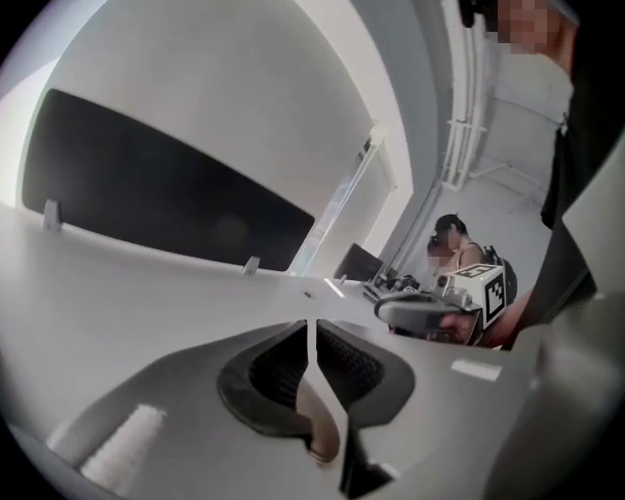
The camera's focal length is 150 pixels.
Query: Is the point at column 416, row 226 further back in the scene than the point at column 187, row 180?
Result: yep
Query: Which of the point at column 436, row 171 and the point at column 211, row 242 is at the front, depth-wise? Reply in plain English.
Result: Pretty sure it's the point at column 211, row 242.
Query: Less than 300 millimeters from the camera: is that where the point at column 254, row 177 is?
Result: nope
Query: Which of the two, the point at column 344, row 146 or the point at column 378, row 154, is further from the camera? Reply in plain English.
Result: The point at column 378, row 154, by depth.
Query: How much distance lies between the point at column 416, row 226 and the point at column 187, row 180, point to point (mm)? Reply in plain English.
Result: Close to 2863 millimeters.
